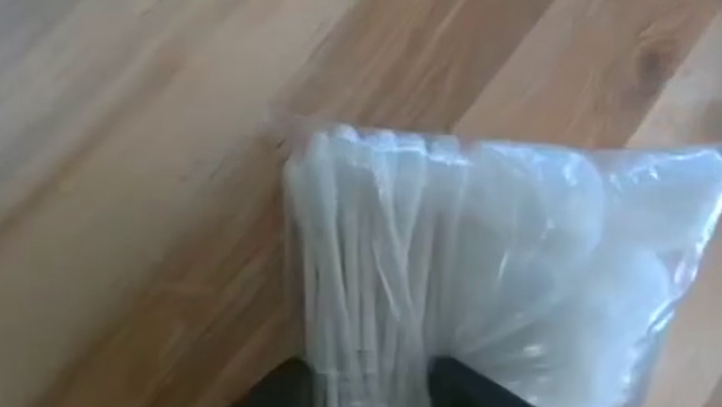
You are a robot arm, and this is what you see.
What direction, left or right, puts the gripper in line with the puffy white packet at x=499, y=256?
right
